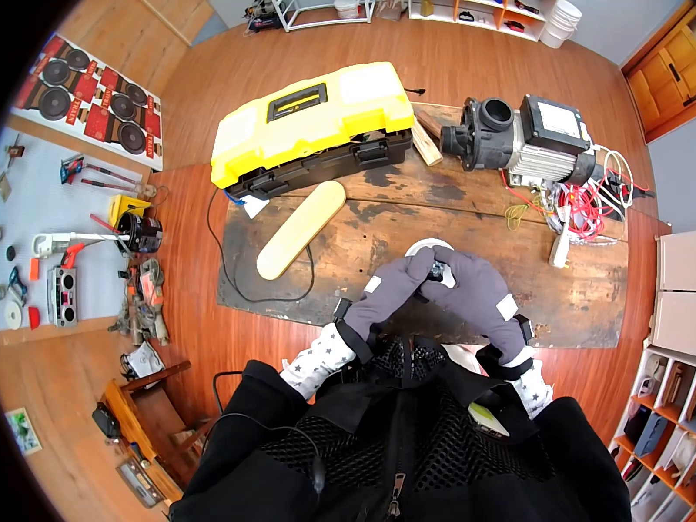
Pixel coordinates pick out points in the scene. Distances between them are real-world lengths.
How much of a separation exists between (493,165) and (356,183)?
31.7 centimetres

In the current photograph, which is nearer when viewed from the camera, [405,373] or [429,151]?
[405,373]

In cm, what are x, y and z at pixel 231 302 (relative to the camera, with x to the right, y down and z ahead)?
(-32.0, 10.9, 67.4)

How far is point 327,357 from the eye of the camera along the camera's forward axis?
1.217ft

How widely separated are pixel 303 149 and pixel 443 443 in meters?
0.473

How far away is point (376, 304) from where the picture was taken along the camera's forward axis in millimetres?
392

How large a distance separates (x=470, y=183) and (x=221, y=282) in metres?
0.697

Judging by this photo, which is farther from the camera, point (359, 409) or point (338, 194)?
point (338, 194)

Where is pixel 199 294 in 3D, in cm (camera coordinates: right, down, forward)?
(-102.8, 21.7, 161.7)

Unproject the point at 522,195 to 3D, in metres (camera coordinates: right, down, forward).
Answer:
(0.409, -0.161, 0.522)

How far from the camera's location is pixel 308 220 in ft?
2.045

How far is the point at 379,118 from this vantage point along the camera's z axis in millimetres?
406

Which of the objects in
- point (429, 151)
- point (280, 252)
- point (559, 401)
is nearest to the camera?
point (559, 401)

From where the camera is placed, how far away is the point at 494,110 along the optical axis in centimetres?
37.6

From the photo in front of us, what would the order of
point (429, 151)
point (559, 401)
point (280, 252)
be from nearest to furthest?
point (559, 401)
point (429, 151)
point (280, 252)

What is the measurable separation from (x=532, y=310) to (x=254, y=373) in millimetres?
600

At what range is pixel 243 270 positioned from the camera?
67.0 centimetres

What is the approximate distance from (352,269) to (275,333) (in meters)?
1.049

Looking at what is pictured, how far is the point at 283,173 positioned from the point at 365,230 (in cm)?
22.8

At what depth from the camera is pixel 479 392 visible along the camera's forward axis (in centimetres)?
22.9

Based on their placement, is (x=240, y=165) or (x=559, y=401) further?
(x=240, y=165)

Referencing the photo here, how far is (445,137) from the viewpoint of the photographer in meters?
0.462

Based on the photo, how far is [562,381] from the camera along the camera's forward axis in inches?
45.63
